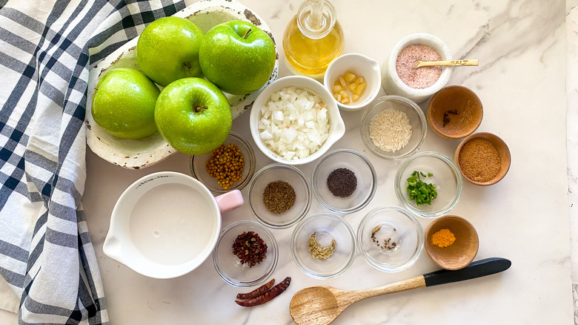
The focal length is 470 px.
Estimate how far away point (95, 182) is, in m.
0.531
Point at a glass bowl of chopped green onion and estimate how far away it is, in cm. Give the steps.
Location: (428, 184)
Edges: (395, 180), (461, 188)
Apparent size = √((461 − 395)² + (188 − 180)²) = 66 px
Actual size ≈ 7.7 cm
Distance = focal length × actual size ÷ apparent size = 470 × 7.7 ÷ 66 = 54.8 cm
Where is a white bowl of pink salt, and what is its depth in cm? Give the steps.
Location: (408, 70)
Edges: (388, 94), (442, 41)
Apparent size = √((442 − 388)² + (94 − 41)²) = 76 px
Actual size ≈ 8.3 cm
Distance = focal length × actual size ÷ apparent size = 470 × 8.3 ÷ 76 = 51.3 cm
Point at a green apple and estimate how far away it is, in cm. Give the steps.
Location: (193, 116)
Edges: (164, 88), (221, 143)
Apparent size = √((221 − 164)² + (143 − 88)²) = 79 px
Actual size ≈ 7.4 cm
Distance = focal length × actual size ÷ apparent size = 470 × 7.4 ÷ 79 = 44.0 cm
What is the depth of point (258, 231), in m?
0.541
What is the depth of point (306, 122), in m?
0.500
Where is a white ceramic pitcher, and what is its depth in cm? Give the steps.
Location: (166, 225)
Edges: (104, 250), (240, 194)
Apparent size = √((240 − 104)² + (250 − 194)²) = 147 px
Actual size ≈ 15.4 cm
Distance = focal length × actual size ÷ apparent size = 470 × 15.4 ÷ 147 = 49.2 cm
